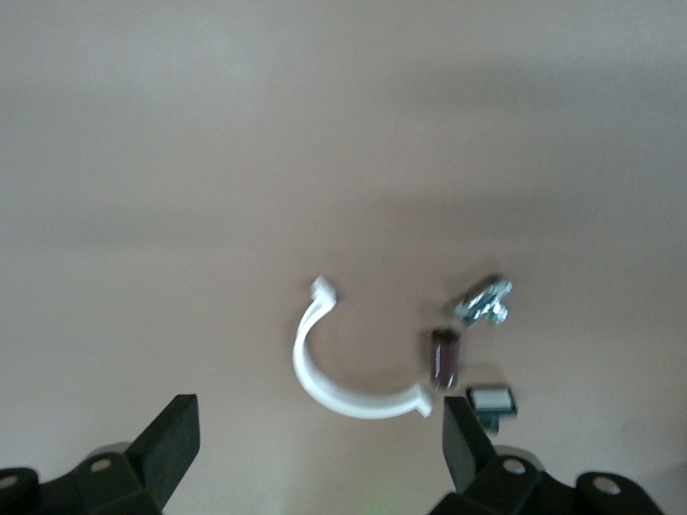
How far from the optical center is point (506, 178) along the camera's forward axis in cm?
37.5

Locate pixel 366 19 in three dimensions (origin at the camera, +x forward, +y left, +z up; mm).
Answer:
(327, -16, 192)

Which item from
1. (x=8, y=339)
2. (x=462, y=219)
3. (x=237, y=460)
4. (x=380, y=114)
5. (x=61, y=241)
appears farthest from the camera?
(x=237, y=460)

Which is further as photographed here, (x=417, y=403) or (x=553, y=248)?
(x=417, y=403)

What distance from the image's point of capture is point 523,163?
1.209 ft

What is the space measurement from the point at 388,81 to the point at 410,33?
0.039 m

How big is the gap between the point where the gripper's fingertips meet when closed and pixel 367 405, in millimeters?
333

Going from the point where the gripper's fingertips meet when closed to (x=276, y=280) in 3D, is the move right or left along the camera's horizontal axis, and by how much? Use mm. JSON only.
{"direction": "left", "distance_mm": 62}

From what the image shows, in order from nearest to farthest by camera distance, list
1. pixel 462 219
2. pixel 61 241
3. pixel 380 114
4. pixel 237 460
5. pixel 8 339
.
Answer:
pixel 380 114
pixel 462 219
pixel 61 241
pixel 8 339
pixel 237 460

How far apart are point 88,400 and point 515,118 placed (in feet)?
1.882

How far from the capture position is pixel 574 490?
101 mm

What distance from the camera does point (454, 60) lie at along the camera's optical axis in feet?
1.103

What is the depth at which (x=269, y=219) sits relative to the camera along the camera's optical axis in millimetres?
401

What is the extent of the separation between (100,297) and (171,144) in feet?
0.640

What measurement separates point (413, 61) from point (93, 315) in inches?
16.55

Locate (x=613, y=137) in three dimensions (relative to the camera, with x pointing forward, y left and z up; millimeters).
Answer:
(356, -230, 107)

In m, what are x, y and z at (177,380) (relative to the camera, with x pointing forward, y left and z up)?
(0.492, 0.201, -0.141)

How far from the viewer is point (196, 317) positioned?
0.453 metres

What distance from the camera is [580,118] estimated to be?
350mm

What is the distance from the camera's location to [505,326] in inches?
17.35

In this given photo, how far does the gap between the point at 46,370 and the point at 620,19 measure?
67.7 cm

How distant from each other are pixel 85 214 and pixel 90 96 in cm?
11.4

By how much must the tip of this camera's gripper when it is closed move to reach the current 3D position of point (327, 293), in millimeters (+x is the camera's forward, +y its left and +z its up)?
(254, 9, 31)

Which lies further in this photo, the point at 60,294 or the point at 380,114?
the point at 60,294

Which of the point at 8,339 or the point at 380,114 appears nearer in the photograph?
the point at 380,114

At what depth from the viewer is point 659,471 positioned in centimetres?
52.3

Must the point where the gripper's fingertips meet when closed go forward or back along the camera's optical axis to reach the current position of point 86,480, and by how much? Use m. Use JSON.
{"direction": "back", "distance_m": 0.066}
